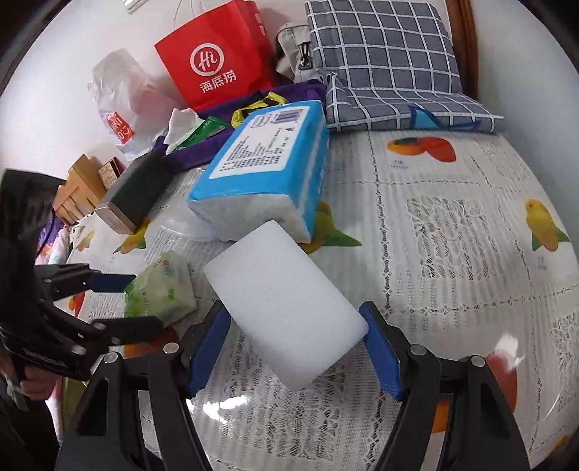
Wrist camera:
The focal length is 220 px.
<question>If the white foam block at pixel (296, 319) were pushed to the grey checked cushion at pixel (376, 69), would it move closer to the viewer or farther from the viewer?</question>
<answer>Farther</answer>
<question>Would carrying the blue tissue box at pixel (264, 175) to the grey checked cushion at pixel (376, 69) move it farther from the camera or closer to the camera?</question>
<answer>Farther</answer>
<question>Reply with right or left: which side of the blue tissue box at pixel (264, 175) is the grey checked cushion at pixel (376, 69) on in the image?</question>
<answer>Right</answer>
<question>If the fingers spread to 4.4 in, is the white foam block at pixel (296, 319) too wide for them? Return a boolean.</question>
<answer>False</answer>
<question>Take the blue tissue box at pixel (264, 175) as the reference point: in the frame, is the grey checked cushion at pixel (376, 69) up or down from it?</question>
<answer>Up</answer>
